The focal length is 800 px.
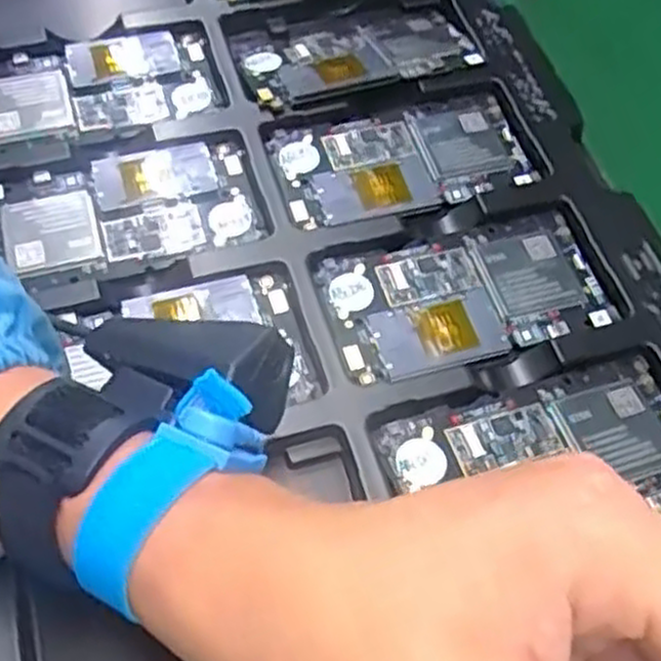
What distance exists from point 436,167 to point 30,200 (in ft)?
0.653

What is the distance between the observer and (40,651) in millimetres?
280

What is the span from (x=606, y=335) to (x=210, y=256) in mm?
181

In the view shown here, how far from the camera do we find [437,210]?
0.392 metres

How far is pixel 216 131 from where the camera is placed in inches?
15.93

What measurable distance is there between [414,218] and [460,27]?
0.143 meters

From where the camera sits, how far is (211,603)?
0.615ft

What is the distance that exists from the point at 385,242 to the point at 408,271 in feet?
0.061

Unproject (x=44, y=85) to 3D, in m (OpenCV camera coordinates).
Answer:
(-0.151, -0.129, 0.418)

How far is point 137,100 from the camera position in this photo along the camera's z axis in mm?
417

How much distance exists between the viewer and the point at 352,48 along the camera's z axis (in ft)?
1.470

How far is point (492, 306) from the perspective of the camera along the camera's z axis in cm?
36.6

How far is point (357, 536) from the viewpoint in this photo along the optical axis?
0.623 feet

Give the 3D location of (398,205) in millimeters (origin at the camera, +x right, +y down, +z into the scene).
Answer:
(33, -61, 389)

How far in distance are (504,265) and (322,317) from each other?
0.296ft

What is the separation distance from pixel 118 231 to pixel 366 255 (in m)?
0.117

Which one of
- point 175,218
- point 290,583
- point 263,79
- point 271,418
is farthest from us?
point 263,79

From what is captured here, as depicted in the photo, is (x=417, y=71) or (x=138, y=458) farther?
(x=417, y=71)

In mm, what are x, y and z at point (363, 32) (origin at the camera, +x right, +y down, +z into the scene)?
(19, -169, 456)

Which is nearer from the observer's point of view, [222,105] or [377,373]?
[377,373]

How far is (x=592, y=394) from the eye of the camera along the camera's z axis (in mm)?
343

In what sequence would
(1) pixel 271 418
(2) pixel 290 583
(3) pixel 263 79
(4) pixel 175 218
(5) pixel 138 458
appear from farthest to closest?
(3) pixel 263 79 > (4) pixel 175 218 > (1) pixel 271 418 > (5) pixel 138 458 > (2) pixel 290 583
